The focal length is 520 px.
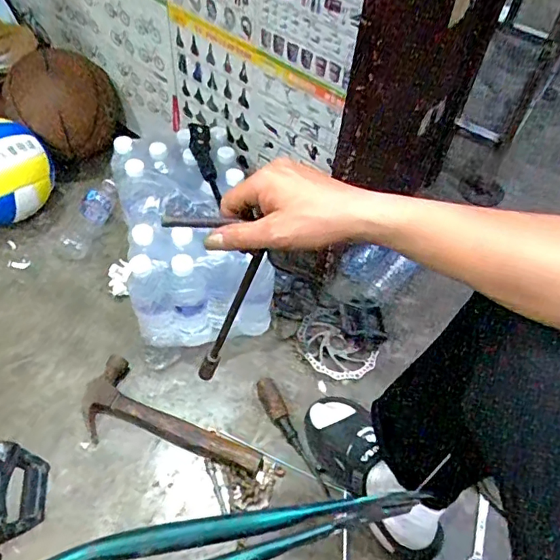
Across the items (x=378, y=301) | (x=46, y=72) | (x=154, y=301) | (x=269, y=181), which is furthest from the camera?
(x=46, y=72)

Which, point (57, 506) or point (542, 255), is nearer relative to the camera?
point (542, 255)

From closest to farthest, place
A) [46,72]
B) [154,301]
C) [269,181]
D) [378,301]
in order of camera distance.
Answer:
1. [269,181]
2. [154,301]
3. [378,301]
4. [46,72]

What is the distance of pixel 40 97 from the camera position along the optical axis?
1.145 metres

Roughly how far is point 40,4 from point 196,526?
1.236 metres

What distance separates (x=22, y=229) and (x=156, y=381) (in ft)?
1.518

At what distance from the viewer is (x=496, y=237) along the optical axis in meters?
0.386

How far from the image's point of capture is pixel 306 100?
2.734ft

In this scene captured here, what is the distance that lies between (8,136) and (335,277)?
0.673 meters

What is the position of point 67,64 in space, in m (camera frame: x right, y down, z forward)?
(-0.472, -0.479, 1.147)

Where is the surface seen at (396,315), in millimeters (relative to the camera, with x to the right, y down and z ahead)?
(228, 70, 1009)

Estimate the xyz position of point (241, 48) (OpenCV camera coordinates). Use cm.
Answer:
(-6.4, -38.2, 85.0)

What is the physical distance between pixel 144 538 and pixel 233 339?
626mm

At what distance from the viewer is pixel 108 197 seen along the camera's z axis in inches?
42.78

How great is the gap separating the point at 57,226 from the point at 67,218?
0.026m

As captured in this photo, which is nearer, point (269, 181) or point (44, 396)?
point (269, 181)

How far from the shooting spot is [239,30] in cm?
82.8

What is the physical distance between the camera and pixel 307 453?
2.743 ft

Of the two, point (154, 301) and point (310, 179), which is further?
point (154, 301)

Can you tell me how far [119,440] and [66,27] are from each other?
91.0 cm

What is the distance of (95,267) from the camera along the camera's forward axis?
1.045m

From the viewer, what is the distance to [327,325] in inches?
38.65

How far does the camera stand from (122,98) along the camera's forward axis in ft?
3.868
